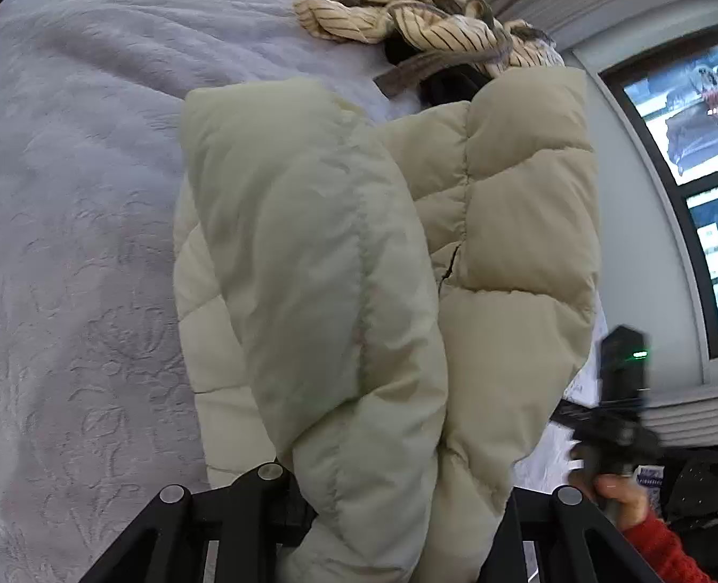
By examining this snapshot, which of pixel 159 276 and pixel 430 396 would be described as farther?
pixel 159 276

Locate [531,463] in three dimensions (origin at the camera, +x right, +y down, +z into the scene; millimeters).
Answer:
(219, 215, 332)

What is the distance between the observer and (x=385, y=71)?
45.8 cm

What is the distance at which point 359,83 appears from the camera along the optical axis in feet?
1.313

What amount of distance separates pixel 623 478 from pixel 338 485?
27.0 cm

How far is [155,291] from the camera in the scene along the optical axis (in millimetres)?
186

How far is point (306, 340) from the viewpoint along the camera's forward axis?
0.062m

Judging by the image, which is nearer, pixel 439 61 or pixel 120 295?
pixel 120 295

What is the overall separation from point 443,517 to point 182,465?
169mm

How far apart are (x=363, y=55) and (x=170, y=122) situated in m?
0.354

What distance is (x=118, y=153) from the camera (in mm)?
193

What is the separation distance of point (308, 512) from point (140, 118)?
0.319m

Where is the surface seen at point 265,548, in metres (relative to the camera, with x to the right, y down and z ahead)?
(-0.021, 0.055, 0.053)

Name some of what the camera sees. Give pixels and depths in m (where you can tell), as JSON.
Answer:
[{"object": "bed", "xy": [65, 260]}, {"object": "jacket", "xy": [369, 292], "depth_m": 0.065}, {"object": "small white-and-blue package", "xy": [648, 477]}, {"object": "screen", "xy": [710, 185]}]

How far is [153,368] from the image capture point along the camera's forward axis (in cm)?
16.9

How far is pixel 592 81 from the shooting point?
3.108 ft

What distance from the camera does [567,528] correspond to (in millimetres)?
49

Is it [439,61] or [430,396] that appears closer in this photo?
[430,396]
